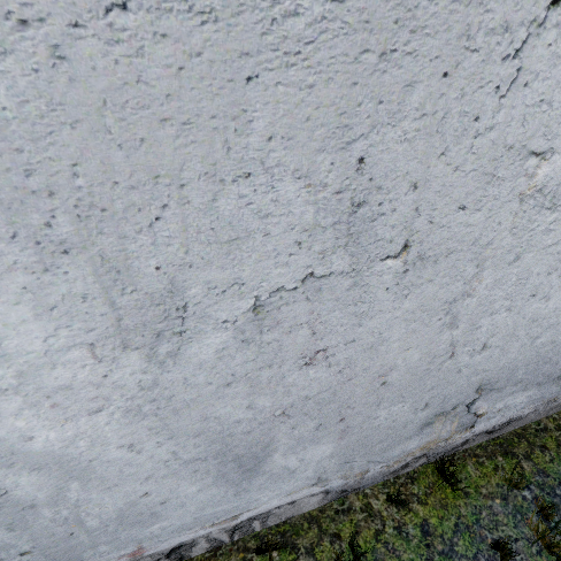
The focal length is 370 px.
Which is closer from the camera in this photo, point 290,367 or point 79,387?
point 79,387

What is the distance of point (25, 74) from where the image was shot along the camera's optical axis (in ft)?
3.89

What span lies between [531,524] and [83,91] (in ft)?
18.8

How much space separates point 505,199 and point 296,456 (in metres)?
2.76

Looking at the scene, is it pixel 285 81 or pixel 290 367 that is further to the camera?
pixel 290 367

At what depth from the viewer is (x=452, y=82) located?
5.07ft

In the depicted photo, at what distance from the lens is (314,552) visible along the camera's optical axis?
4132 millimetres

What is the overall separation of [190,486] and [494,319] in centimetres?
286

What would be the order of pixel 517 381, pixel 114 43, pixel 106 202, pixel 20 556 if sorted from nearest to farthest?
pixel 114 43, pixel 106 202, pixel 20 556, pixel 517 381

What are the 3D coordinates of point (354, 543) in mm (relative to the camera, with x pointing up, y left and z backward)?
(-2816, -826, -4168)

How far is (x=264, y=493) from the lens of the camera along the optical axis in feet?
12.3

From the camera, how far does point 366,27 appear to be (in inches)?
51.9

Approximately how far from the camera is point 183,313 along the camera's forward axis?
200 cm

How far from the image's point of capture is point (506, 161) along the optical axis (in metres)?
1.93

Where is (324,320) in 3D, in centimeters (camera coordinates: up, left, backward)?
(-24, -29, -236)

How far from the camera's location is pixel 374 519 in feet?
14.2

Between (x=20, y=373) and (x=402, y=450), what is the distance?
373 cm

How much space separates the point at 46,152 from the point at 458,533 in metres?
5.14

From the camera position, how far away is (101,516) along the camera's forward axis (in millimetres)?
3078

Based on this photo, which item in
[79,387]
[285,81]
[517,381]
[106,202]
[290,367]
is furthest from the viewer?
[517,381]

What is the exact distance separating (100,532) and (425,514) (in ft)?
11.0

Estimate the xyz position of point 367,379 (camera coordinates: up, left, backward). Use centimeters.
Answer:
(-79, -71, -298)

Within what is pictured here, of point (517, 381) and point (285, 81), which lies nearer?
point (285, 81)
